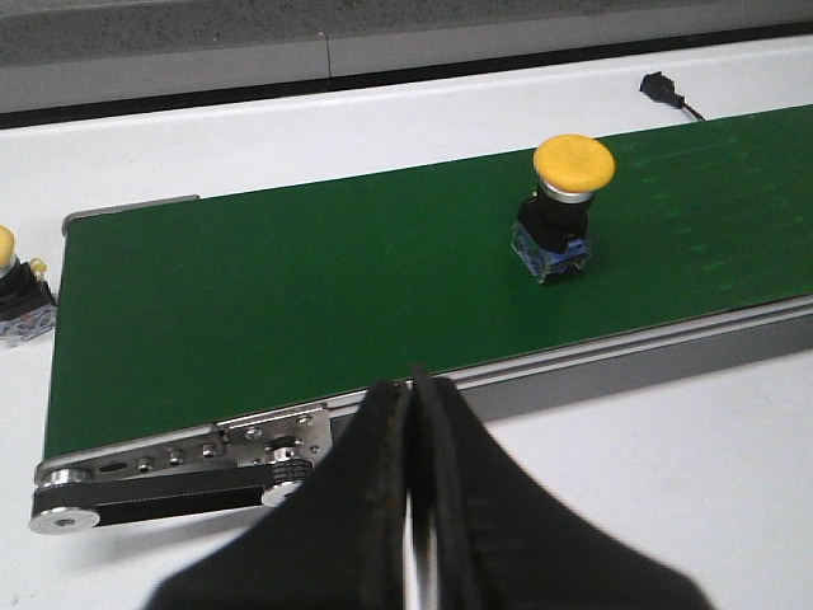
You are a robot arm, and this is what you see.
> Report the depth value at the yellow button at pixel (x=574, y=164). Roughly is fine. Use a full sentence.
From where the picture was taken, the yellow button at pixel (x=574, y=164) is about 292 mm away.
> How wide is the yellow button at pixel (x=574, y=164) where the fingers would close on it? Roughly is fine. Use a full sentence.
The yellow button at pixel (x=574, y=164) measures 37 mm across.
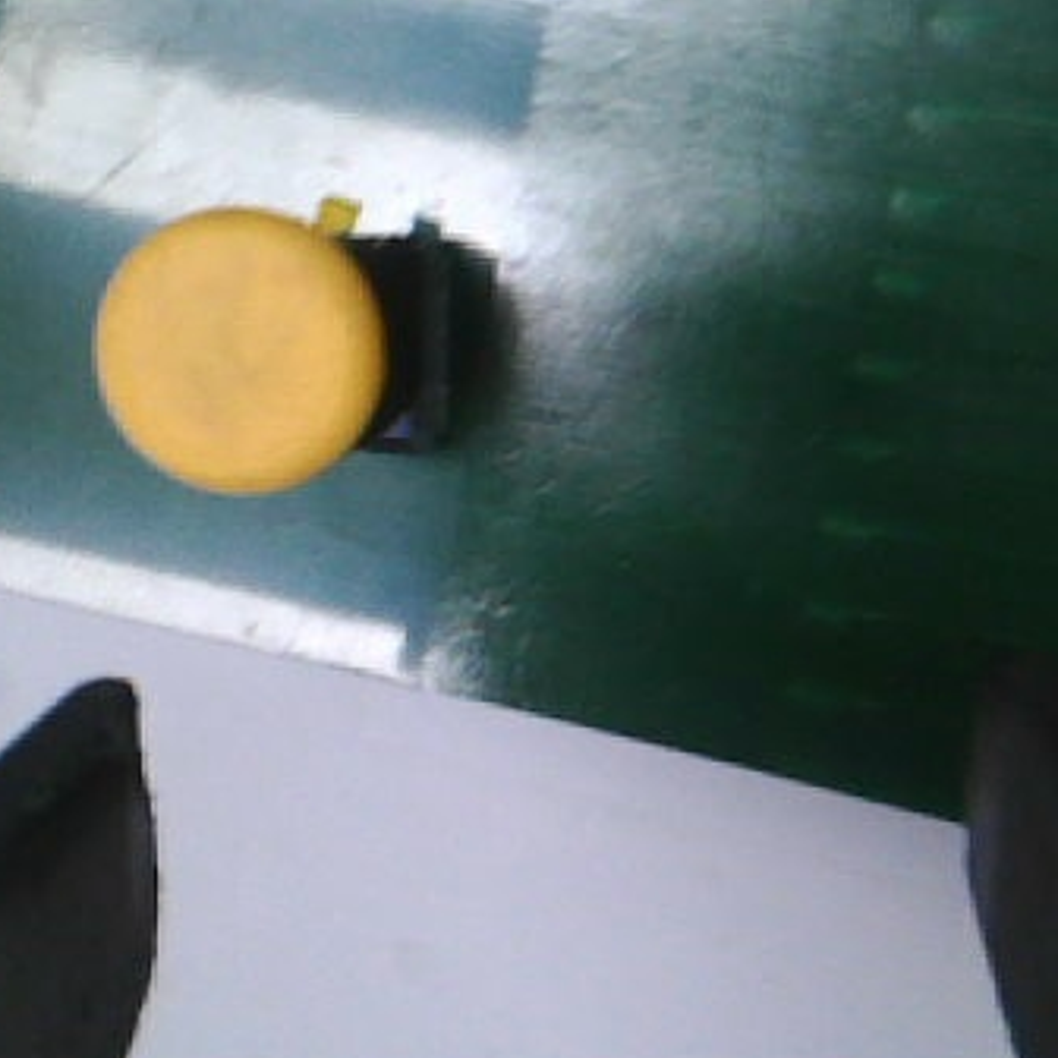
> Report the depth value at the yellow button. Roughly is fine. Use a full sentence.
From where the picture was taken, the yellow button is about 152 mm away.
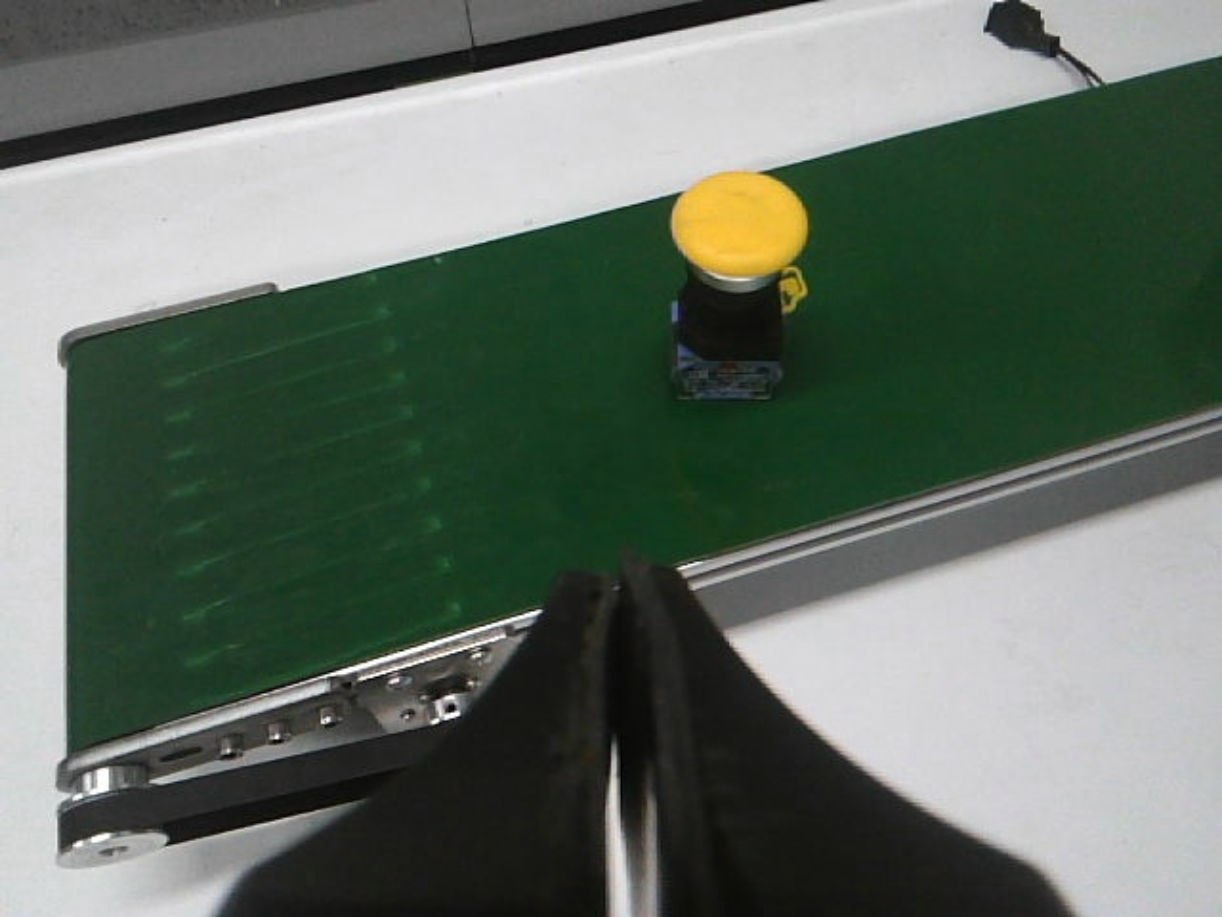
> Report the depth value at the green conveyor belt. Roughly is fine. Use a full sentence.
From where the picture was taken, the green conveyor belt is about 308 mm away.
